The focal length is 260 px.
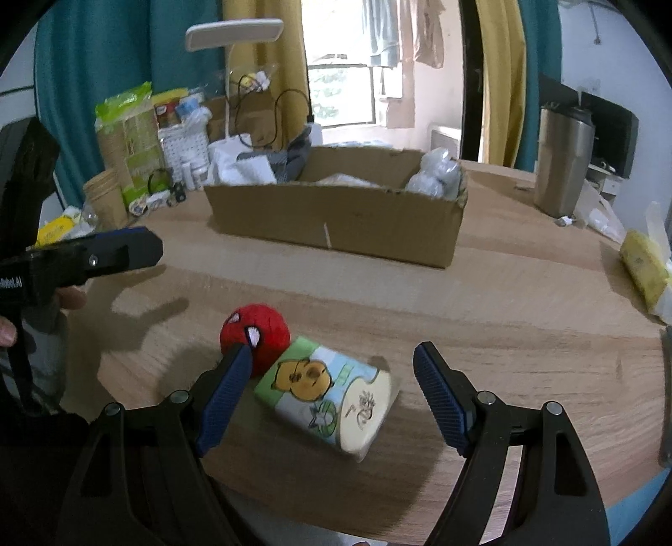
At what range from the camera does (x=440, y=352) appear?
0.495 feet

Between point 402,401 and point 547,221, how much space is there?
0.320 meters

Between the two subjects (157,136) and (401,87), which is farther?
(401,87)

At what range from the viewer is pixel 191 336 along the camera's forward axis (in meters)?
0.178

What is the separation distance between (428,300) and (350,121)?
96.66 inches

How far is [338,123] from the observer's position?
214.6cm

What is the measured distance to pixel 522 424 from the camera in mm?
56

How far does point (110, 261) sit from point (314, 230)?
0.172 meters

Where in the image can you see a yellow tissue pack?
(645,269)

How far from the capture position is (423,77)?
1.817m

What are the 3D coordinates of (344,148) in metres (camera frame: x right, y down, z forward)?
(0.015, -0.153, 0.288)

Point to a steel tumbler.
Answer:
[563,164]

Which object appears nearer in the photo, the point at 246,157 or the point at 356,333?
the point at 356,333

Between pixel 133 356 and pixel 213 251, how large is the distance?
145 millimetres

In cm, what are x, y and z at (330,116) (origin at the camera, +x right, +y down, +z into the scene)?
(-1.7, -146.3, 209.0)

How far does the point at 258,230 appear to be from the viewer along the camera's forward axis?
263 millimetres

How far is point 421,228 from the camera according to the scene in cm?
18.8

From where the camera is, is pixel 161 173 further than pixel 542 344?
Yes

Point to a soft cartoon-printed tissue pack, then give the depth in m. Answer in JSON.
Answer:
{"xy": [331, 395], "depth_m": 0.113}

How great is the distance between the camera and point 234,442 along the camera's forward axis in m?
0.117
